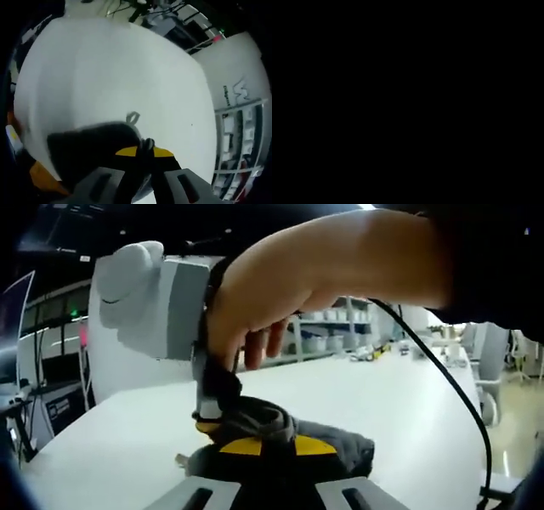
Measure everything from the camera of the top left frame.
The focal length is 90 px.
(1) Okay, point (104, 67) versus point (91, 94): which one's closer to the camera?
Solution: point (91, 94)
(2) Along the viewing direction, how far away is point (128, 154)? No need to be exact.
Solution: around 91 mm
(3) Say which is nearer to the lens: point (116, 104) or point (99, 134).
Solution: point (99, 134)
